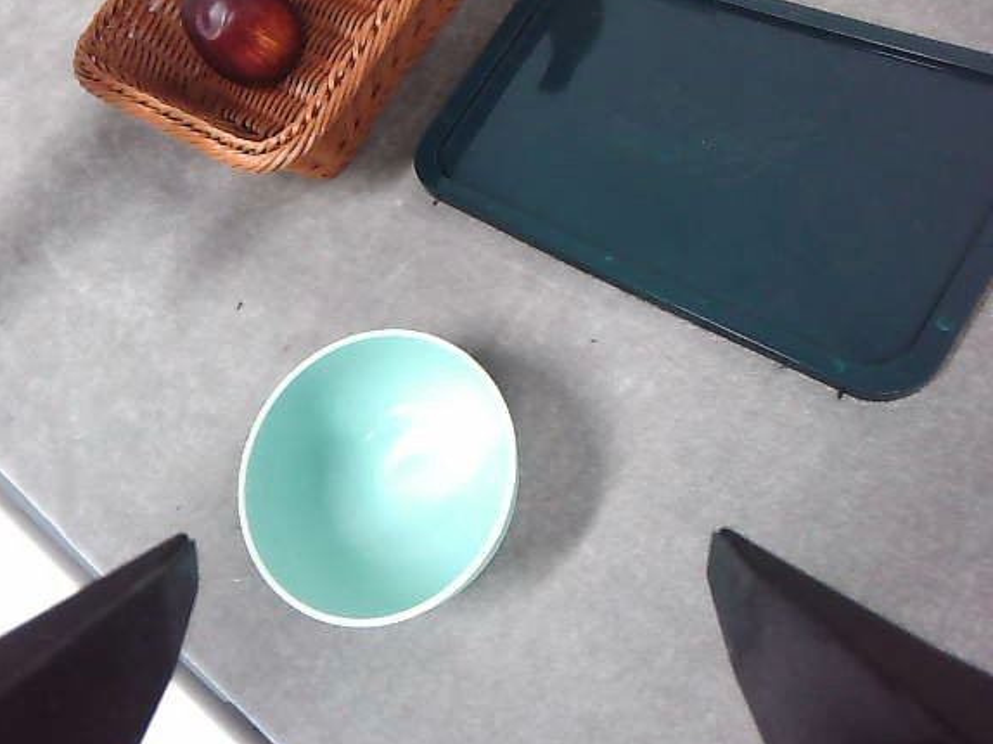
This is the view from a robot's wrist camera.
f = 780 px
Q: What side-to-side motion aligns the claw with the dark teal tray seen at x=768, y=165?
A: 6 inches to the right, roughly.
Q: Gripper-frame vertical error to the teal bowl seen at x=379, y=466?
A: Move the gripper 4 inches down.
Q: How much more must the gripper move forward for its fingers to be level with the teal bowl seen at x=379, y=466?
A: About 9 inches along the axis.
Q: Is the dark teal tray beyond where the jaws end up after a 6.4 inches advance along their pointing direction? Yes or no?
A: yes
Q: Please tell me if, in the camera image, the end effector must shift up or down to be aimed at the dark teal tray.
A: Up.
